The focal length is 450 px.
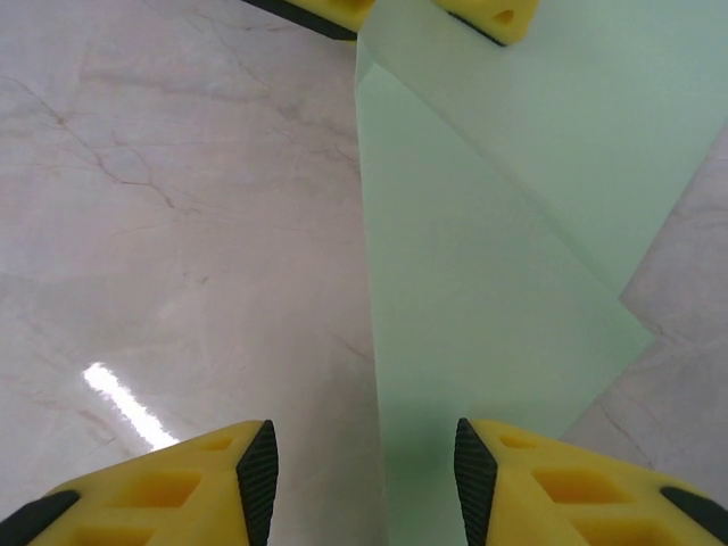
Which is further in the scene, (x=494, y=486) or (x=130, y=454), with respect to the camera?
(x=130, y=454)

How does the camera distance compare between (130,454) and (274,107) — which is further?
(274,107)

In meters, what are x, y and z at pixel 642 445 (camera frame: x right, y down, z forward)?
(0.077, 0.046, 0.120)

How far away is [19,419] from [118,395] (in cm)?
3.0

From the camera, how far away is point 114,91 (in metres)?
0.15

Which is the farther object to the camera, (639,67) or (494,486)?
(639,67)

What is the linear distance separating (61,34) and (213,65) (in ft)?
0.19

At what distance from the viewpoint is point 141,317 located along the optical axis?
0.439 ft

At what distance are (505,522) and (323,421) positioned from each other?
70 millimetres

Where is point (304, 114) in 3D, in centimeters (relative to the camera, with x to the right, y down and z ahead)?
(-1.8, -5.3, 14.6)

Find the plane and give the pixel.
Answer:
[501,228]

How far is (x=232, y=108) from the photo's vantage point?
14.8 centimetres

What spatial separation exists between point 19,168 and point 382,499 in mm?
155

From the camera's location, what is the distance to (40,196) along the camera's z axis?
0.14 metres

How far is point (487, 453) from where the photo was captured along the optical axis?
73 millimetres

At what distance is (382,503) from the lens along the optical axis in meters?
0.12

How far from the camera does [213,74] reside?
0.495 ft

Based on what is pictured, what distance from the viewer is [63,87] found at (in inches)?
5.99
